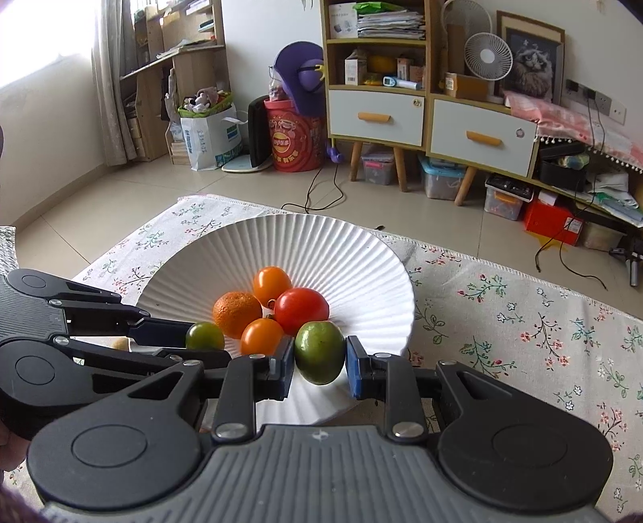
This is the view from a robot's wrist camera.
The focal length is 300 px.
> ok so the surface at <186, 293> and the surface at <345, 419>, which one is further away from the camera in this shot
the surface at <186, 293>
> ok so the surface at <297, 193> and the surface at <498, 332>, which one is further away from the camera in this shot
the surface at <297, 193>
> ok so the surface at <227, 436> and the surface at <225, 32>, which one is further away from the camera in this shot
the surface at <225, 32>
> I want to know how far the surface at <488, 173> is from the camera.
0.927 m
> Estimate how far the surface at <186, 293> lies from the surface at <345, 419> in the physical scene.
0.161 m
> Please estimate how far the surface at <227, 436> lies from the surface at <498, 332>.
0.235 m
